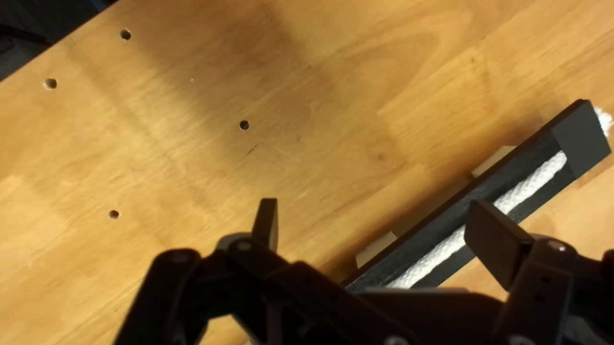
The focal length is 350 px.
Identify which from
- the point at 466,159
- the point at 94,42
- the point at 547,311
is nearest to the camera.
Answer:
the point at 547,311

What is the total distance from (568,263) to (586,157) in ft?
1.12

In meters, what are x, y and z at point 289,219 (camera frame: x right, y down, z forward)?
(-0.021, 0.050, 0.387)

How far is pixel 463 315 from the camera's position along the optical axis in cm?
8.7

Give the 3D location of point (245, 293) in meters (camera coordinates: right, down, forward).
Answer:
(-0.021, 0.039, 0.115)

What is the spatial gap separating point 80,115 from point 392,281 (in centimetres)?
34.4

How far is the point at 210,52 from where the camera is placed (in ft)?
1.10

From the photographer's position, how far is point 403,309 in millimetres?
89

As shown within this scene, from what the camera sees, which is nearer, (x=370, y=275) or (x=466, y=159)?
(x=370, y=275)

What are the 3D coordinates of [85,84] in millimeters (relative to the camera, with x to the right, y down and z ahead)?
(-206, -84, 324)

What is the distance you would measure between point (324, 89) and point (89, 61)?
0.22 metres

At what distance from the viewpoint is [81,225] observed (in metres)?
0.35

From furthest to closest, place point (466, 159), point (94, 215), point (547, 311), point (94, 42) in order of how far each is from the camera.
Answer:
point (466, 159) → point (94, 215) → point (94, 42) → point (547, 311)

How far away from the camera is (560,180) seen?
37.0 cm

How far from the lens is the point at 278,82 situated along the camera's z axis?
0.35 metres

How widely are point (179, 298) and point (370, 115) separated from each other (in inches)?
12.46

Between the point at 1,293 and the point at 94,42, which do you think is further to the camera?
the point at 1,293

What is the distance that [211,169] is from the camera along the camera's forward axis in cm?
36.1

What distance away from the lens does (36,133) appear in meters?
0.33

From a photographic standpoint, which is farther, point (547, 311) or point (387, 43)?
point (387, 43)

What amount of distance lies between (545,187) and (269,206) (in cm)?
34.4

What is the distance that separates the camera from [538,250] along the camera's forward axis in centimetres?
11.3

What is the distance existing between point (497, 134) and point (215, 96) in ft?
1.03
